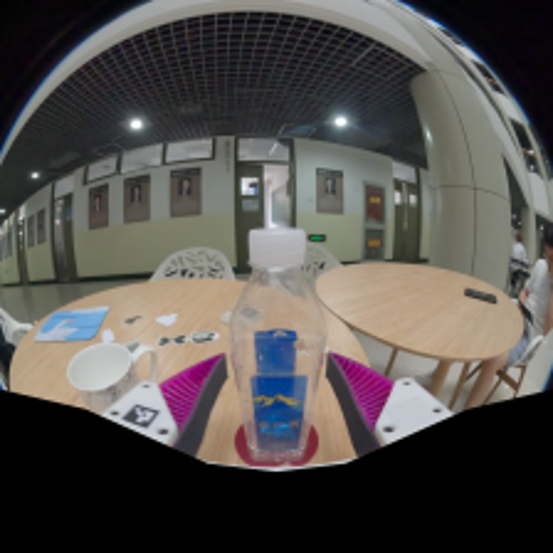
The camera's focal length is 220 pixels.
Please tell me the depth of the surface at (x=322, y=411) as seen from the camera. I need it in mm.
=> 246 mm
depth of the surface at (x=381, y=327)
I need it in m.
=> 0.445 m
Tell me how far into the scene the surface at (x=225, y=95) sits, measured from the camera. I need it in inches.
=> 72.8 in
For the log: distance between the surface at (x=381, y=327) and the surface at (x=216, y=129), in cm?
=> 381.8 cm
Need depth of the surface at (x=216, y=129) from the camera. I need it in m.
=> 2.941 m
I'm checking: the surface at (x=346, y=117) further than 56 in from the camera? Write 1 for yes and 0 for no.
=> 1
